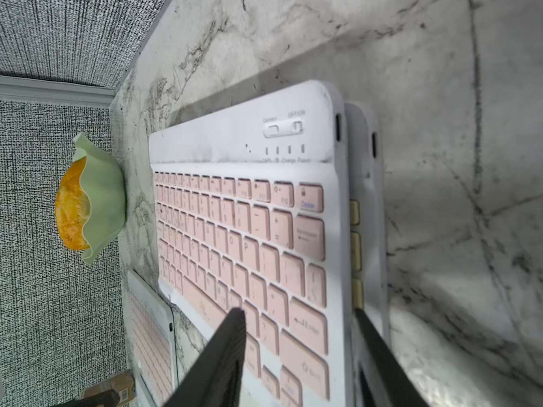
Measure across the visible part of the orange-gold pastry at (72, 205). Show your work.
Physical size ≈ 14.0 cm
Endpoints: (72, 163), (72, 249)
Size in pixels = 249 - 163 = 86 px
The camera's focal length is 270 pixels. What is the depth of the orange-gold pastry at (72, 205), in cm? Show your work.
Depth = focal length * physical size / size in pixels = 270 * 14.0 / 86 = 44.0 cm
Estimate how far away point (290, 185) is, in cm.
11.3
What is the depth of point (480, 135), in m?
0.077
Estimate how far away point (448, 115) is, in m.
0.083
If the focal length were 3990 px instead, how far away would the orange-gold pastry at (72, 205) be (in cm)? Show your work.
Depth = focal length * physical size / size in pixels = 3990 * 14.0 / 86 = 649.5 cm
